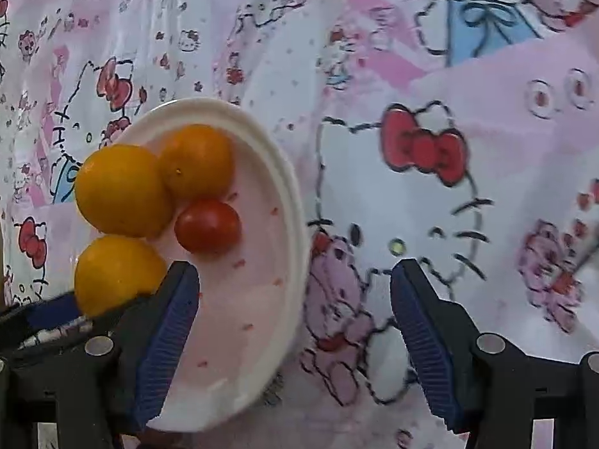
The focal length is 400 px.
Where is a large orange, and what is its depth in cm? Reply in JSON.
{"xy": [123, 194], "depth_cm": 21.3}
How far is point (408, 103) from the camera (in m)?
0.182
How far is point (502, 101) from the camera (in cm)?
16.0
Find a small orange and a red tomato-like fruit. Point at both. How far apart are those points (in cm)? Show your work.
Small orange: at (194, 162), depth ~ 20.9 cm
Red tomato-like fruit: at (208, 226), depth ~ 20.2 cm
Difference across the image ~ 3.5 cm
Depth difference = 20.9 - 20.2 = 0.7 cm
Distance = sqrt(difference across the image**2 + depth difference**2) = sqrt(3.5**2 + 0.7**2) = 3.6 cm
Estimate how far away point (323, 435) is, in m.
0.161
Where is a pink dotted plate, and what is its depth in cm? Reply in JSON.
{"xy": [251, 289], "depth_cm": 20.5}
